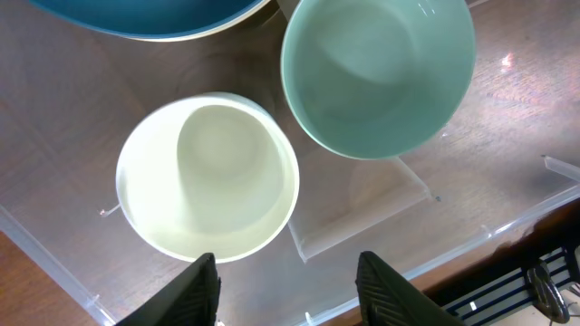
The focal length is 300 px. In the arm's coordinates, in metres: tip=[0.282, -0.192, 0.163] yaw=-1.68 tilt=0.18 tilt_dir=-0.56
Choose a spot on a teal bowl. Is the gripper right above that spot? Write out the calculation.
Teal bowl: pixel (379, 53)
Spot straight below the gripper: (274, 145)
Error right in the image: about 0.086 m
Error up in the image: about 0.079 m
Image right, in the arm's axes = (cos(yaw), sin(yaw)) = (cos(-1.68), sin(-1.68)) = (-0.109, -0.994)
Image up, in the arm's axes = (-sin(yaw), cos(yaw)) = (0.994, -0.109)
Move = error right * image right + error up * image up = 0.086 * (-0.109, -0.994) + 0.079 * (0.994, -0.109) = (0.069, -0.094) m
Target = tip + move = (0.282, -0.192) + (0.069, -0.094) = (0.351, -0.286) m
Distance to move = sqrt(0.069^2 + (-0.094)^2) = 0.117 m
Lined up (within 0.02 m)? 0.117 >= 0.02, so no
